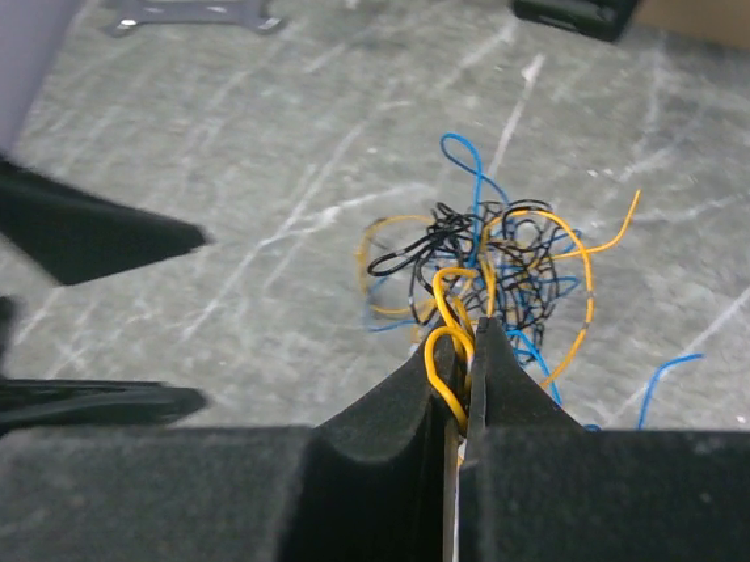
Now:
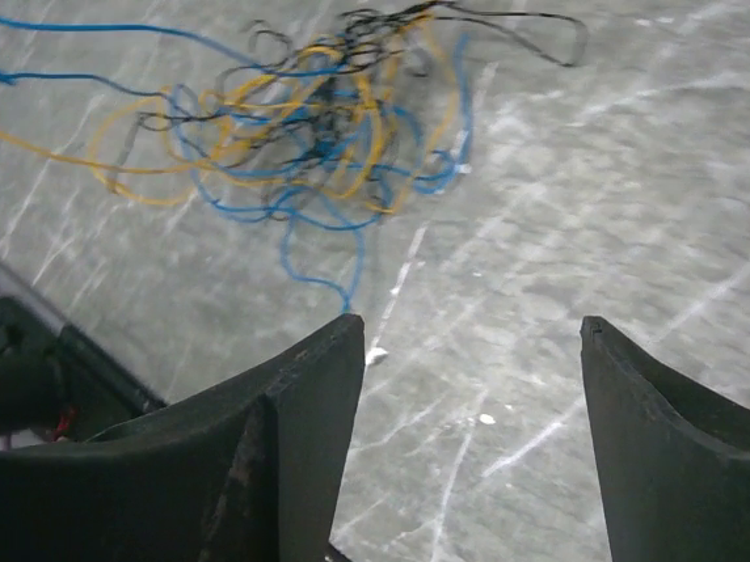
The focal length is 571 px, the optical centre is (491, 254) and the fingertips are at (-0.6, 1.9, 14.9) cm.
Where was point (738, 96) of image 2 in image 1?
[665, 226]
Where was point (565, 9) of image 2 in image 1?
[534, 162]
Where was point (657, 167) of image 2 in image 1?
[609, 279]
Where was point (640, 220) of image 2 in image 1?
[598, 321]
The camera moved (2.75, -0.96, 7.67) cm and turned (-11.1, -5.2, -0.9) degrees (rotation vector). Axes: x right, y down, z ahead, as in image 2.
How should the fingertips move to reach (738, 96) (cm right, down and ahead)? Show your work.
Match in image 1: (665, 226)
Lens distortion: small, but there's too little parallax to triangulate reliably
Depth by eye ≈ 26.9 cm
Right of the camera ≈ 11.8 cm
Down from the camera ≈ -7.5 cm
From the fingertips = (right, down, depth) − fingertips = (11.8, -7.5, 26.9) − (-0.6, 1.9, 14.9) = (12.4, -9.4, 12.0) cm
Between the fingers? no
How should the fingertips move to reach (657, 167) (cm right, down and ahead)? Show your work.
Match in image 1: (609, 279)
Lens distortion: small
With the camera's turn undone = (609, 279) rotated by (11.1, 5.2, 0.9) degrees = (666, 169)
Disparity in x = 666 − 657 = 9 px, too small to triangulate
Depth by eye ≈ 28.4 cm
Right of the camera = (x − centre x) × depth ÷ focal length = (657 − 491) × 28.4 ÷ 571 = 8.3 cm
Down from the camera = (y − centre y) × depth ÷ focal length = (167 − 254) × 28.4 ÷ 571 = -4.3 cm
From the fingertips = (right, down, depth) − fingertips = (8.3, -4.3, 28.4) − (-0.6, 1.9, 14.9) = (8.9, -6.2, 13.5) cm
Between the fingers? no
